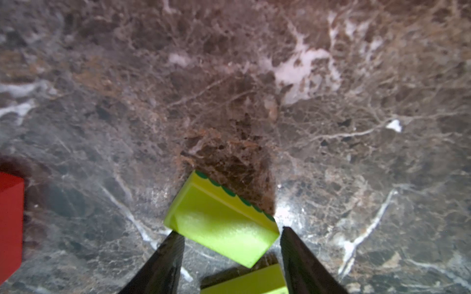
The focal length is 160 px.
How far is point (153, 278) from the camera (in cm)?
6.1
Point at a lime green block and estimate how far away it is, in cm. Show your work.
Position in the image: (211, 215)
Opposite edges: (177, 195), (266, 250)
Apparent size = sqrt((266 - 177)^2 + (250 - 195)^2) = 105 px
Real size: about 5.8 cm
Distance from the camera = focal length * real size / apparent size = 160 * 5.8 / 105 = 8.8 cm
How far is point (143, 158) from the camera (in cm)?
8.8
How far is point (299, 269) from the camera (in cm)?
7.1
